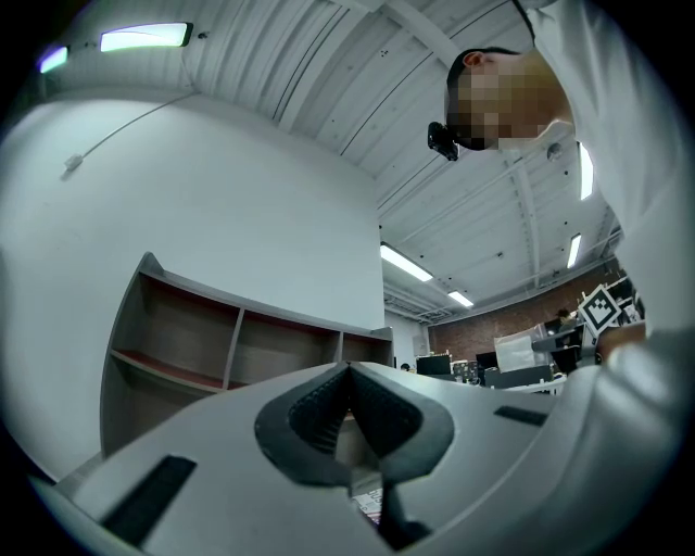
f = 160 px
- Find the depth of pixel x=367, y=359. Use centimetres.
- about 68.9 cm
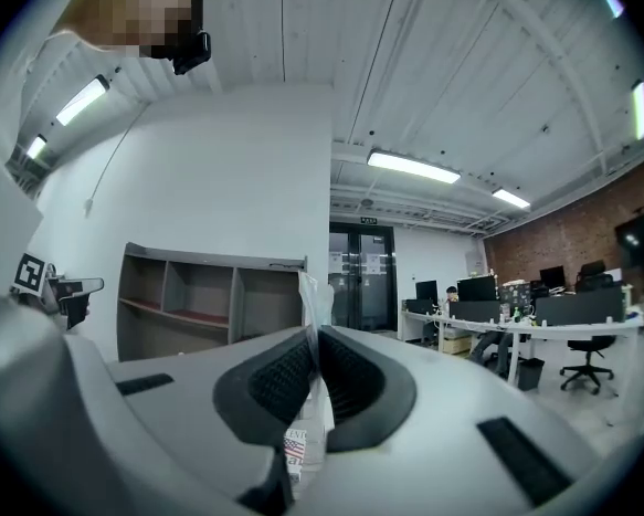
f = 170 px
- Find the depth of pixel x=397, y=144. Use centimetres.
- about 171.8 cm
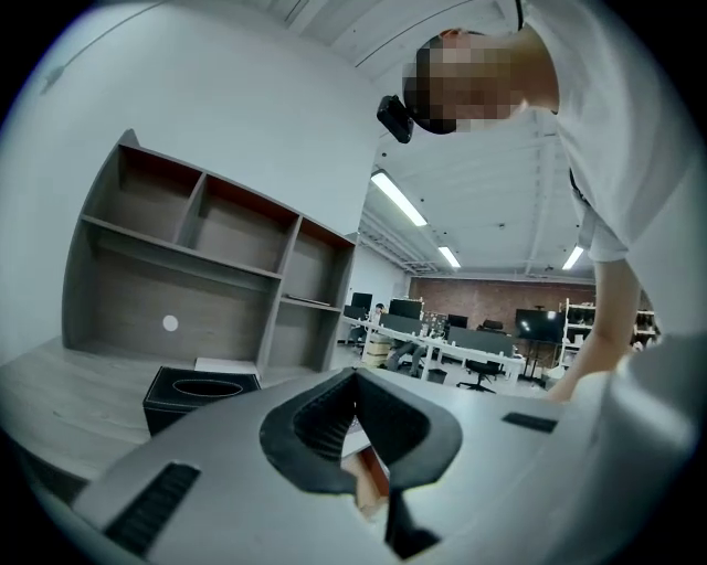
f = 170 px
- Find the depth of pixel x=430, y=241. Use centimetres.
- about 345.1 cm
